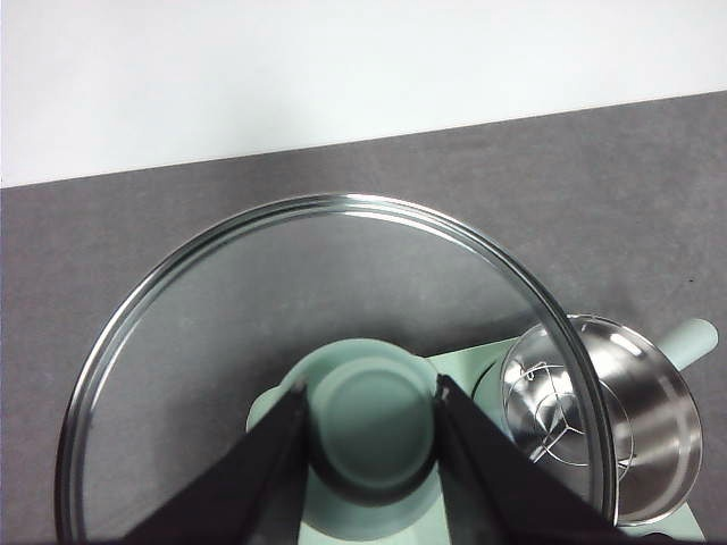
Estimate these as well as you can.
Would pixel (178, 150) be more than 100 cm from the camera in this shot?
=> Nope
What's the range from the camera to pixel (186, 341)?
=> The z-distance from the camera to pixel (186, 341) is 51.5 cm.
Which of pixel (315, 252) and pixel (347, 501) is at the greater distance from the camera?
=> As for pixel (315, 252) and pixel (347, 501), the farther away is pixel (315, 252).
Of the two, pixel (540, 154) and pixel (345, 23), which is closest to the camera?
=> In this photo, of pixel (540, 154) and pixel (345, 23), the one closer to the camera is pixel (345, 23).
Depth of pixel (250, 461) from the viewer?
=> In camera coordinates, pixel (250, 461) has a depth of 8.5 cm.
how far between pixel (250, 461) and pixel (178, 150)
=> The real-world distance between pixel (250, 461) and pixel (178, 150) is approximately 57.8 cm.
